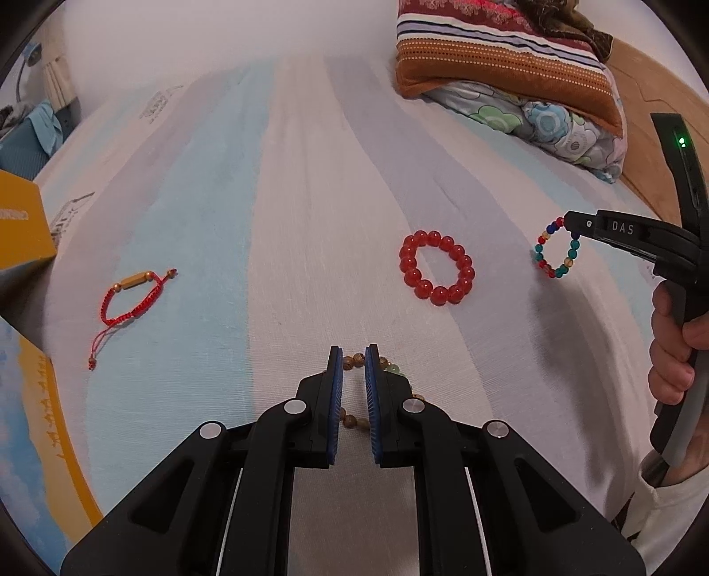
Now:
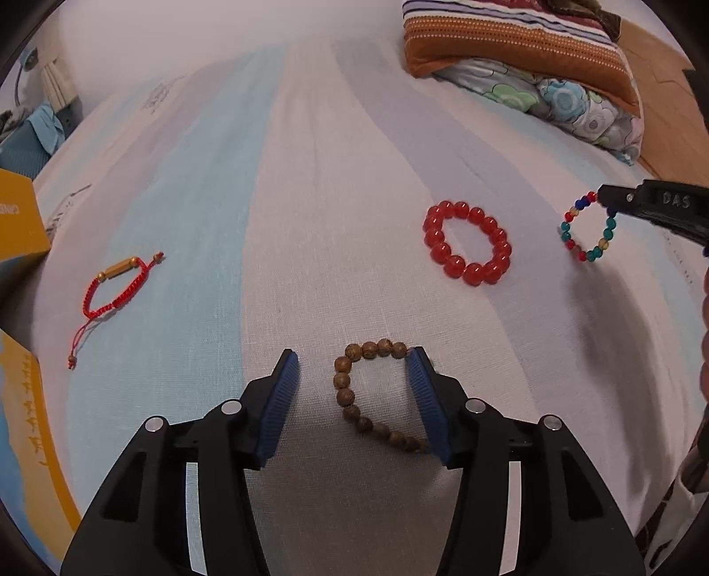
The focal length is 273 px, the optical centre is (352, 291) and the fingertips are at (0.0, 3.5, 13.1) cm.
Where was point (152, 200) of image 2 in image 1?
[159, 216]
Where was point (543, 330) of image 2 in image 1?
[501, 341]
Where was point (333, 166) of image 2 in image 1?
[323, 192]
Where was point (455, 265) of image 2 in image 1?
[424, 288]
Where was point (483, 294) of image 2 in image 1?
[447, 312]
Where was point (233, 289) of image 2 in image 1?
[239, 303]
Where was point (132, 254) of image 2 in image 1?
[146, 269]
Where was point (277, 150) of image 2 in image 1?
[272, 173]
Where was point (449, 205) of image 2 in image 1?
[424, 235]
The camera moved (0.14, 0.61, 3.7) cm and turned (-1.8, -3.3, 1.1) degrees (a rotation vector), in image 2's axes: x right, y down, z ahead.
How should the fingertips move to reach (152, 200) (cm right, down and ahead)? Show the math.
In image 1: (159, 216)
Lens distortion: too large to triangulate
Estimated depth ≈ 21.6 cm
Right of the camera ≈ -20.9 cm
Down from the camera ≈ -9.5 cm
Offset = (right, down, depth) − fingertips = (-20.9, -9.5, 21.6) − (0.0, 3.5, 13.1) = (-20.9, -13.0, 8.5) cm
Between the fingers? no
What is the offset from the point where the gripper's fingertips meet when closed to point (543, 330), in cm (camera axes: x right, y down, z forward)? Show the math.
In image 1: (501, 341)
Lens distortion: too large to triangulate
Estimated depth ≈ 14.6 cm
Right of the camera ≈ 12.6 cm
Down from the camera ≈ 2.6 cm
Offset = (right, down, depth) − fingertips = (12.6, 2.6, 14.6) − (0.0, 3.5, 13.1) = (12.6, -0.9, 1.5) cm
Between the fingers? no
